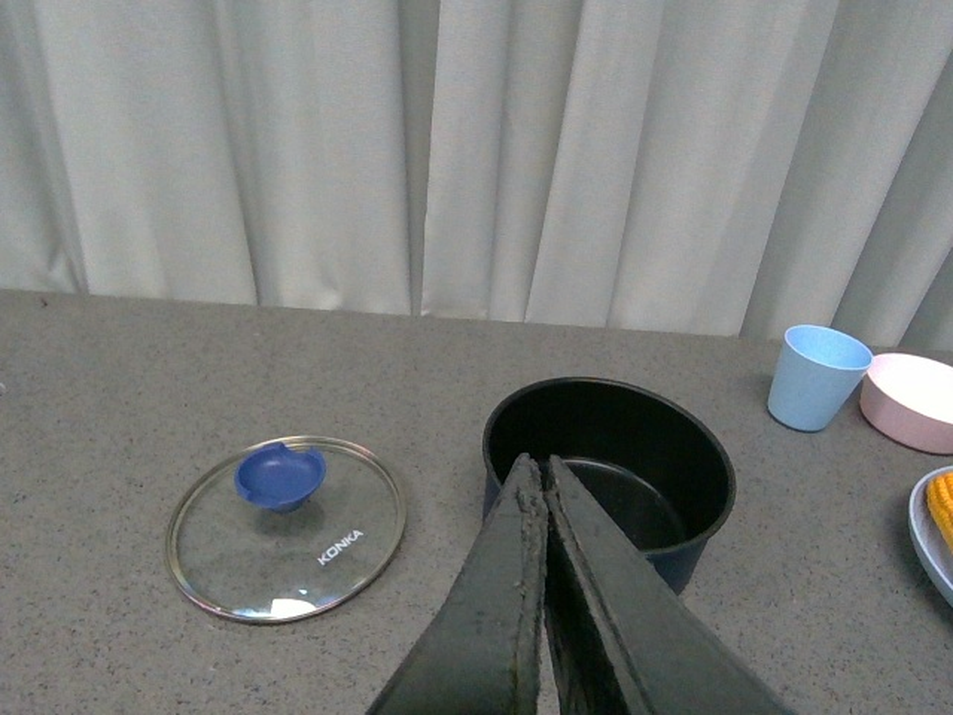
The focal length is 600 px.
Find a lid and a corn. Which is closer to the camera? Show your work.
Lid: pixel (256, 559), depth ≈ 41.3 cm
Corn: pixel (941, 487), depth ≈ 47.2 cm
Comparison: 41.3 < 47.2
Closer: lid
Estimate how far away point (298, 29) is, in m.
0.550
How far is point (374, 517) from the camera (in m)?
0.452
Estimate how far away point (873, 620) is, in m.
0.406
